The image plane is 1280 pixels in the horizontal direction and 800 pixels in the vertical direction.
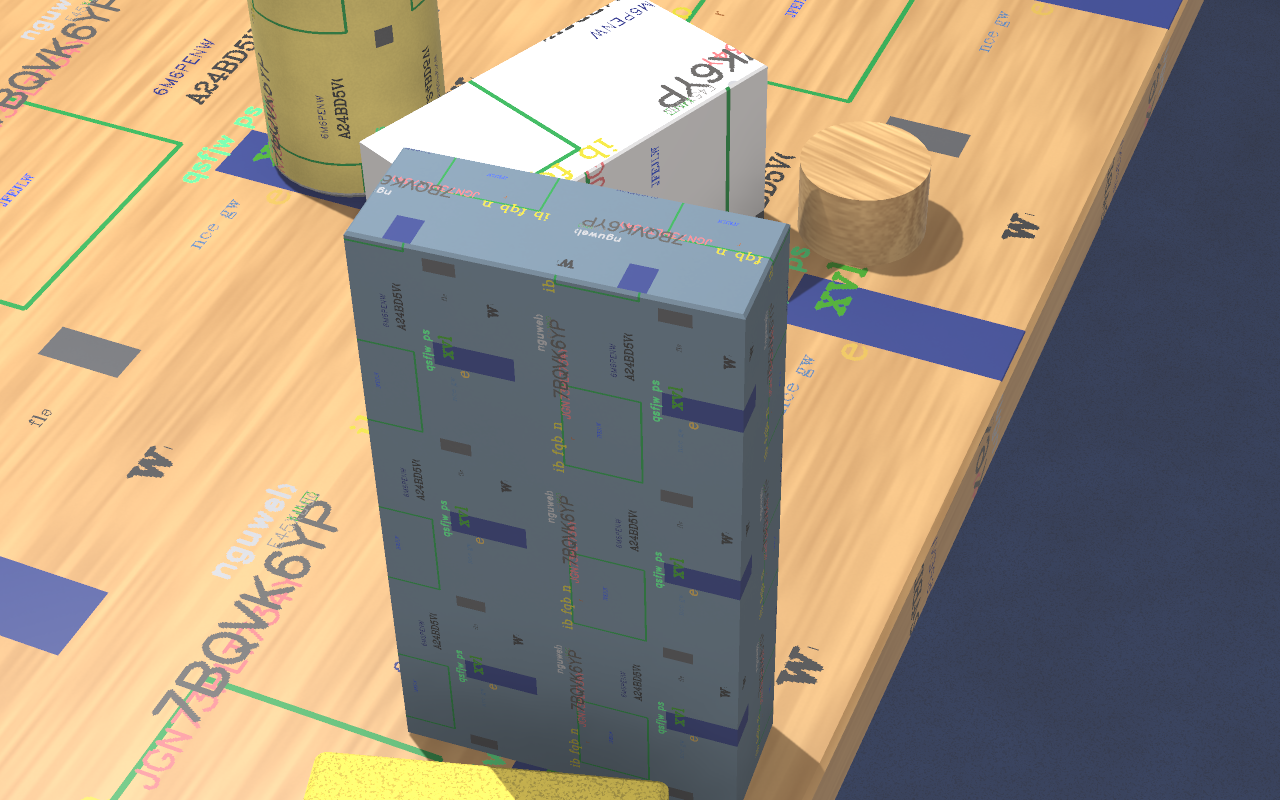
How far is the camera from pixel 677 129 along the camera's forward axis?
0.764 meters

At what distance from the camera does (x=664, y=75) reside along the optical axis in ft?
2.554

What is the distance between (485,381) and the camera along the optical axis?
56.3 cm

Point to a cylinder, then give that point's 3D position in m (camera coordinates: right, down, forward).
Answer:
(863, 193), at (0.076, -0.070, 0.803)

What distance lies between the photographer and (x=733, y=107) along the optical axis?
78.0cm

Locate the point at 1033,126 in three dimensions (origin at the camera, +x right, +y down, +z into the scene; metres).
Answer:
(0.147, -0.102, 0.878)

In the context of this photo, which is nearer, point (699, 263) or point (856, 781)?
point (699, 263)

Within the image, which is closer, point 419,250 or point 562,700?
point 419,250

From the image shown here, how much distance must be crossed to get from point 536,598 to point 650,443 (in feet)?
0.240

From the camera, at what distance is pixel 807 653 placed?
2.265 feet

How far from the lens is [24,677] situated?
2.259 ft

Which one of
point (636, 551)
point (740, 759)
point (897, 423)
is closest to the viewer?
point (636, 551)

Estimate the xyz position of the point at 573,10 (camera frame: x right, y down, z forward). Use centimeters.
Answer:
(-2.7, -15.5, 93.9)

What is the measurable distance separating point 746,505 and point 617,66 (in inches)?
10.11

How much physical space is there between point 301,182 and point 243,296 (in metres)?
0.058

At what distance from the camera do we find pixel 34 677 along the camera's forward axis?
688mm

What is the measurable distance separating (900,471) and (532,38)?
0.274 m

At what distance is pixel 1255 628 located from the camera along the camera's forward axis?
63.00 inches
